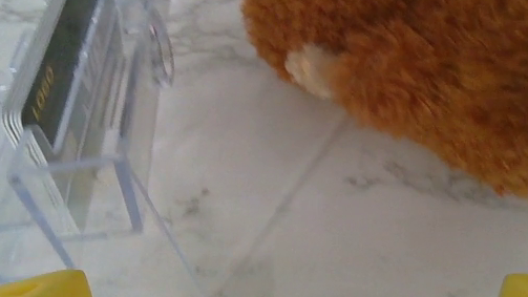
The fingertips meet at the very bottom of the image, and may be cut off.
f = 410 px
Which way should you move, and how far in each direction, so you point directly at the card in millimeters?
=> 59mm left and 46mm up
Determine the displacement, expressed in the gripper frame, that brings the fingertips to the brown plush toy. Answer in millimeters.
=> 52mm right, 43mm up and 72mm forward
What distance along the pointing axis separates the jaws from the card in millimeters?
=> 31mm
